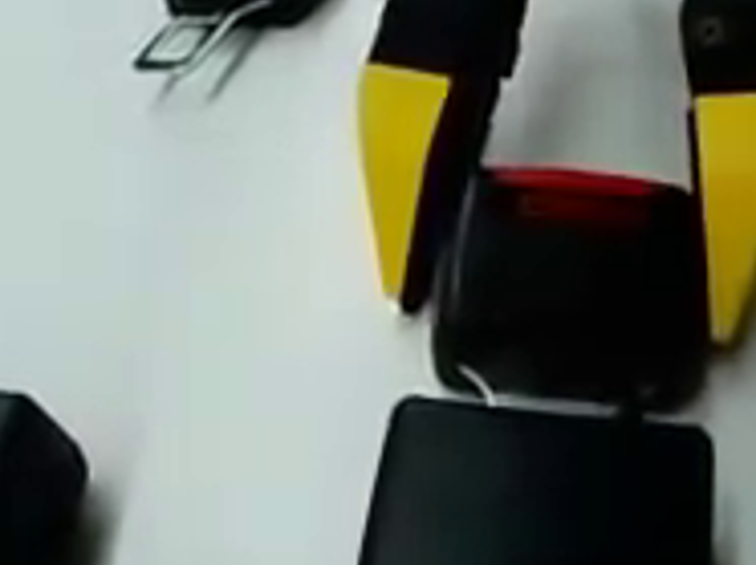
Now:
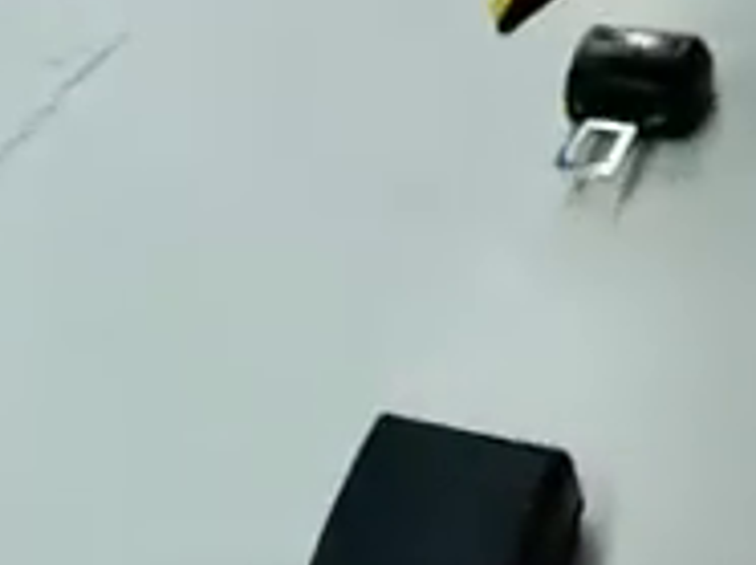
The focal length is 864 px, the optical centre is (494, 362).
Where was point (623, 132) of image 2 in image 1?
[222, 22]
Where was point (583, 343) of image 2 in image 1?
[138, 264]
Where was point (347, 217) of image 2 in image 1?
out of view
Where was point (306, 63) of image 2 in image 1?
out of view
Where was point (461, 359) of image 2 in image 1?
[8, 297]
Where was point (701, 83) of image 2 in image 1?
out of view
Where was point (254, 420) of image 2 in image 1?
out of view
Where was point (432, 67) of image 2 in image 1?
out of view
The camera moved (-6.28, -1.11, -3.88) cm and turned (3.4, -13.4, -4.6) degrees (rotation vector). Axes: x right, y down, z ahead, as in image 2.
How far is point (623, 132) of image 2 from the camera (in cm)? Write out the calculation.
In image 1: (222, 22)
Lens distortion: too large to triangulate
Depth by eye: about 30.5 cm
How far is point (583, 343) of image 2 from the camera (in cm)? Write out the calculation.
In image 1: (138, 264)
Lens distortion: too large to triangulate
Depth by eye: about 25.2 cm
